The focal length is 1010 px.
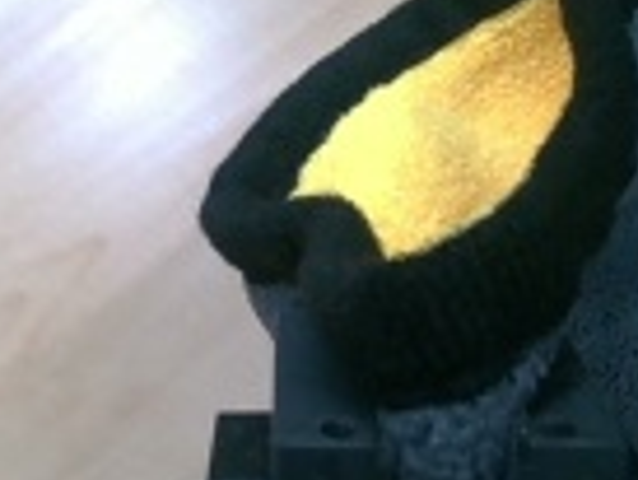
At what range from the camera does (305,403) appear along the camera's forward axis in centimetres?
8.2

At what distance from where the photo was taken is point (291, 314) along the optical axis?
3.75 inches

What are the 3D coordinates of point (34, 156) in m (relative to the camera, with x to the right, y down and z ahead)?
(-0.082, -0.024, 0.290)

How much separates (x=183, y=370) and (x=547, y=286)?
164 mm

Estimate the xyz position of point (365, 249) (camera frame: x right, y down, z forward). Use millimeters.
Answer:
(4, 1, 92)

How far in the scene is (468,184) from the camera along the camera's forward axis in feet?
0.33

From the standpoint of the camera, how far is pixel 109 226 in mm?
270

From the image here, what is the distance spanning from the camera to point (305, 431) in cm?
7.8

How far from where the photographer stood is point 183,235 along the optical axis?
266 millimetres

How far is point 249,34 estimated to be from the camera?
32.0 centimetres

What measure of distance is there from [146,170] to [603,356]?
0.19 m

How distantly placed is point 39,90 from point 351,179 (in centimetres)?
22.5

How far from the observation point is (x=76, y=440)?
22.7 centimetres

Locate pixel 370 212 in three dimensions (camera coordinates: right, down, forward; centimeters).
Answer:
(0.5, -0.3, 10.0)

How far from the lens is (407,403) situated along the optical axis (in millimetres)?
83

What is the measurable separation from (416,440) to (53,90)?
251 millimetres
